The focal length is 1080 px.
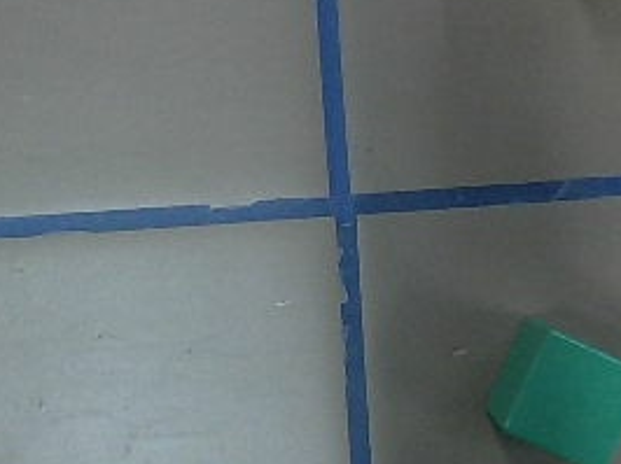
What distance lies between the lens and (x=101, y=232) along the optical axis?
1.680 ft

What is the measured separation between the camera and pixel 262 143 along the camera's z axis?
51.1 centimetres

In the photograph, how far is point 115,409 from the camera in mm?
516

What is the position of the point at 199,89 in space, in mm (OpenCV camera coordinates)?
(-52, -67, 510)

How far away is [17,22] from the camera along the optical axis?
1.666 ft

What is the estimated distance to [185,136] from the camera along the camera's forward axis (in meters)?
0.510

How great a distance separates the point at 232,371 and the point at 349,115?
0.134m

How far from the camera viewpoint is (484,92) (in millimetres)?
510

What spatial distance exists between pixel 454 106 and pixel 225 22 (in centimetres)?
11.4

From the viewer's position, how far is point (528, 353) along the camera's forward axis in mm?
478

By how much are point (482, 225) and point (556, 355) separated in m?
0.078

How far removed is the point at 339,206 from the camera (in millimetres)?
512

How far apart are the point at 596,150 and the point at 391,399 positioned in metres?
0.153

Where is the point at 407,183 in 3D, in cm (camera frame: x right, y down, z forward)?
(4.6, -2.3, 51.2)

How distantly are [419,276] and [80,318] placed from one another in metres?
0.162

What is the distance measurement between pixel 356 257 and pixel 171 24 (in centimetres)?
14.0

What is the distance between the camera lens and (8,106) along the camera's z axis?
1.671ft

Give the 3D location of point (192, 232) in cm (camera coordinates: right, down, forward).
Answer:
(-5.6, 0.0, 51.2)
